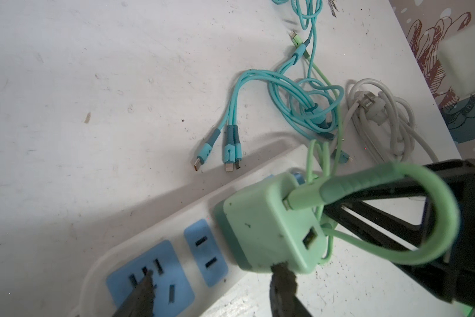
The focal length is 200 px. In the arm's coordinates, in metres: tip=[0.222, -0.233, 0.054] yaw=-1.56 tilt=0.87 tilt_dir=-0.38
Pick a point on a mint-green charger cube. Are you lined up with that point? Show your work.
Mint-green charger cube: pixel (267, 228)
Going straight down, the gripper lands at: (194, 279)
Gap right in the image ≈ 0.027 m
Gap up in the image ≈ 0.025 m
Image right, in the arm's axes = (cos(yaw), sin(yaw)) = (cos(-1.56), sin(-1.56)) = (0.011, -1.000)
Image up, in the arm's axes = (-sin(yaw), cos(yaw)) = (1.000, 0.011)
Move = gap right × image right + gap up × image up = 0.027 × (0.011, -1.000) + 0.025 × (1.000, 0.011) = (0.025, -0.027) m
Target = tip + move = (0.222, -0.233) + (0.025, -0.027) = (0.247, -0.260) m
Length of the move = √(0.025² + (-0.027)²) = 0.037 m
Lined up (within 0.02 m)? 0.037 ≥ 0.02, so no
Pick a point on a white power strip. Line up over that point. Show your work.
White power strip: pixel (177, 251)
Going straight down, the gripper lands at: (194, 279)
Gap right in the image ≈ -0.011 m
Gap up in the image ≈ 0.015 m
Image right, in the arm's axes = (cos(yaw), sin(yaw)) = (cos(-1.56), sin(-1.56)) = (0.011, -1.000)
Image up, in the arm's axes = (-sin(yaw), cos(yaw)) = (1.000, 0.011)
Move = gap right × image right + gap up × image up = -0.011 × (0.011, -1.000) + 0.015 × (1.000, 0.011) = (0.015, 0.011) m
Target = tip + move = (0.222, -0.233) + (0.015, 0.011) = (0.237, -0.222) m
Length of the move = √(0.015² + 0.011²) = 0.019 m
Lined up before moving (within 0.02 m)? 0.019 < 0.02, so yes
